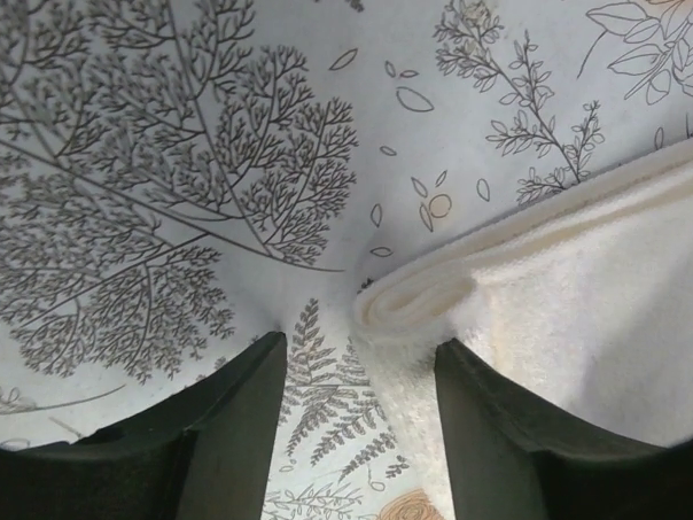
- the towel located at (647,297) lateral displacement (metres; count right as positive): 0.105
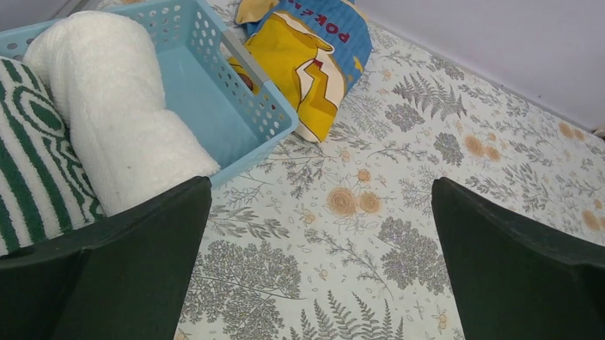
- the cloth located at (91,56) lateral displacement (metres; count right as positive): -0.210
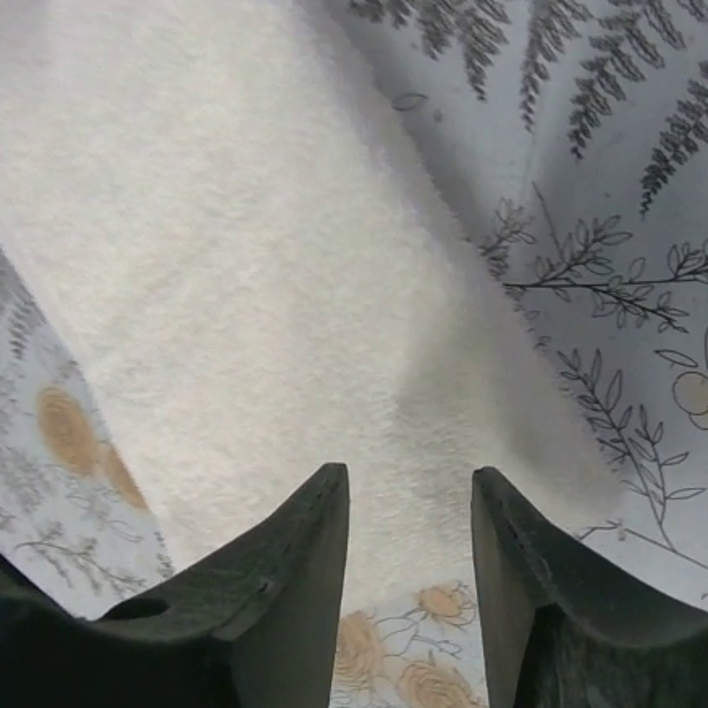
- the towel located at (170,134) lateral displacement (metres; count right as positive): -0.066
